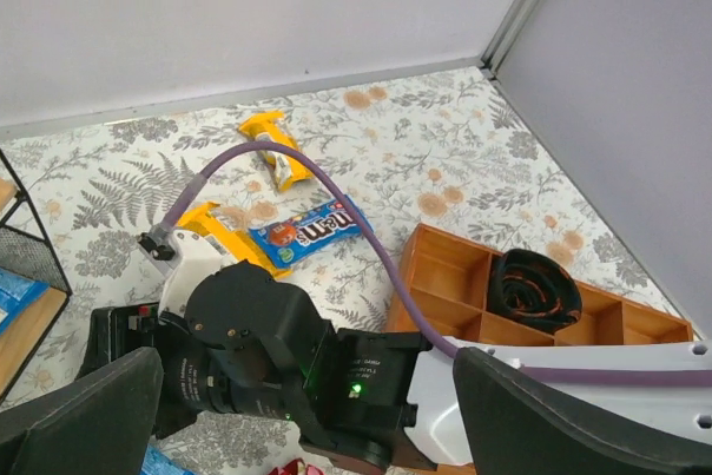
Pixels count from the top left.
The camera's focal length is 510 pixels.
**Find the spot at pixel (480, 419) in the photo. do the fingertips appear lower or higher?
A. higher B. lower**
A.

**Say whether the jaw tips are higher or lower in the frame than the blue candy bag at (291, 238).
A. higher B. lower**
B.

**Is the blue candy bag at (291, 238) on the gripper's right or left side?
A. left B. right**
A.

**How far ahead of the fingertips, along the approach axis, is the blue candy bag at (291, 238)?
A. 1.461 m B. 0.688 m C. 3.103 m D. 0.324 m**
D.

